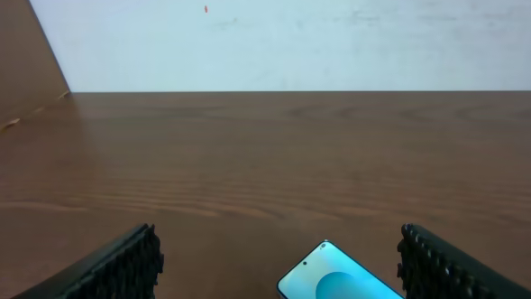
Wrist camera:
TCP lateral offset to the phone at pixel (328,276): Right by 4 centimetres
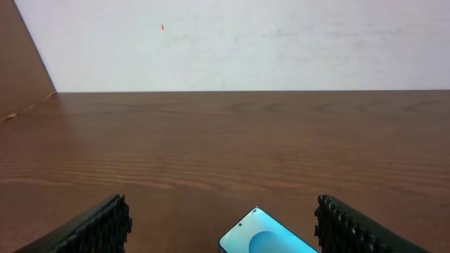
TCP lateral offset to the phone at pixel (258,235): Right by 4 centimetres
